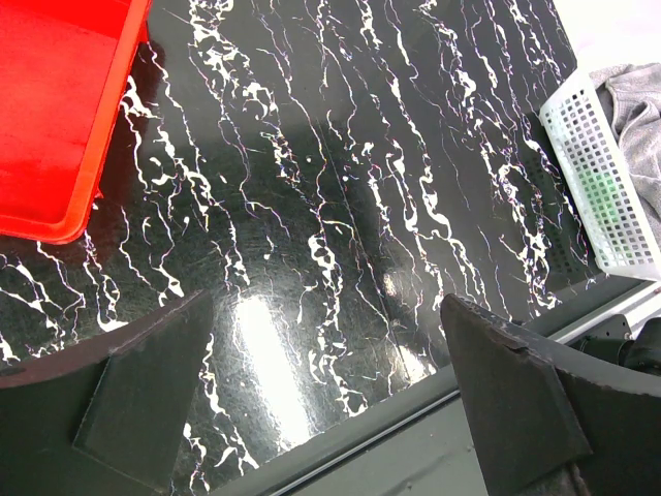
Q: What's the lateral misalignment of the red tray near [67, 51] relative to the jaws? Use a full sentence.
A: The left-right offset of the red tray near [67, 51] with respect to the end effector is 26.4 cm to the left.
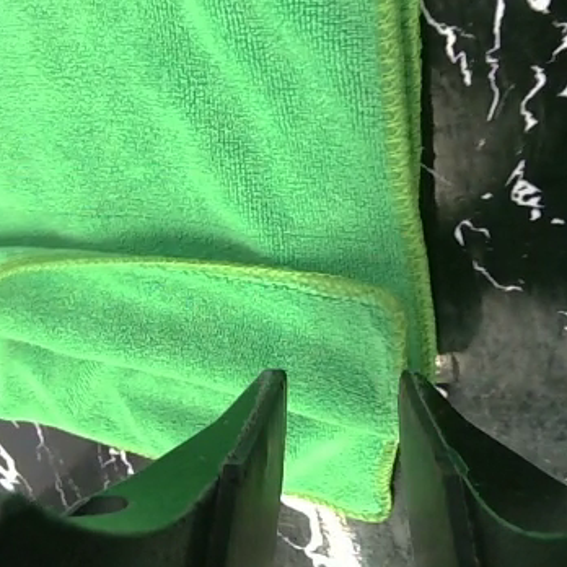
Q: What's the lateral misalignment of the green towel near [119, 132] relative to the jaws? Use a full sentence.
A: The left-right offset of the green towel near [119, 132] with respect to the end effector is 6.4 cm to the left.
